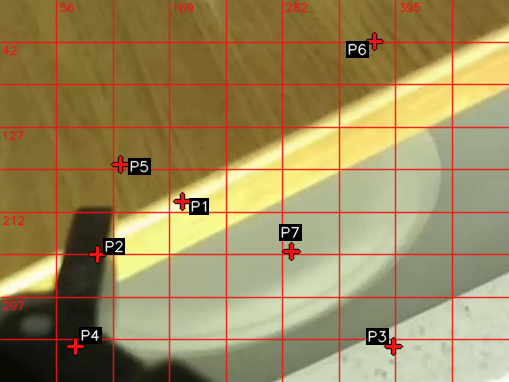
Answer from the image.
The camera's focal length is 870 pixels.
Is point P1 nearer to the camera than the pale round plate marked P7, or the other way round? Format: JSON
{"result": "point P1"}
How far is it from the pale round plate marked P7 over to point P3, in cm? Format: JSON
{"result_cm": 14.6}
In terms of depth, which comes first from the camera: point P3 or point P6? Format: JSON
{"result": "point P6"}
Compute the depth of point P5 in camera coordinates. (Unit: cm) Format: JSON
{"result_cm": 22.1}
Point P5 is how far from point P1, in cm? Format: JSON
{"result_cm": 2.3}
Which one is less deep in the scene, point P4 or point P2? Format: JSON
{"result": "point P4"}
